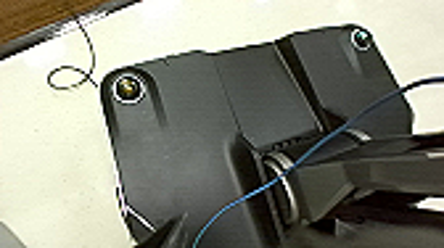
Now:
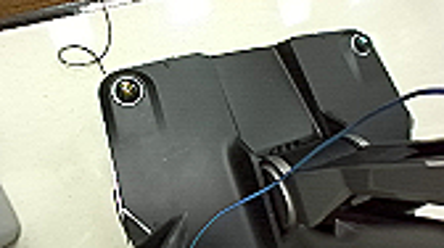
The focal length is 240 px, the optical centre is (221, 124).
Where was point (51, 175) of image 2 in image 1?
[62, 205]
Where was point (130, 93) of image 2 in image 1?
moved
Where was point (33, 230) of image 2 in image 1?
out of view
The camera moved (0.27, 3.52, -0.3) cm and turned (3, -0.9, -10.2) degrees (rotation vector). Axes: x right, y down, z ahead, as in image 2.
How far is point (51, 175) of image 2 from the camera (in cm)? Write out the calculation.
Match in image 1: (62, 205)
Lens distortion: small
With the camera's turn undone = (62, 205) rotated by (-3, 0.9, 10.2) degrees = (52, 189)
Disparity in y = 189 − 175 = 14 px
Pixels from centre = 189 − 124 = 65 px
Depth = (focal length × move down − pixels from centre × move ahead) / disparity = (240 × 3.52 − 65 × (-0.3)) / 14 = (844.8 − (-19.5)) / 14 = 864.3 / 14 = 61.7 cm
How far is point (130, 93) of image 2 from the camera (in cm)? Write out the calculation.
Match in image 1: it moved, so can't triangulate
Depth by eye ≈ 42.6 cm
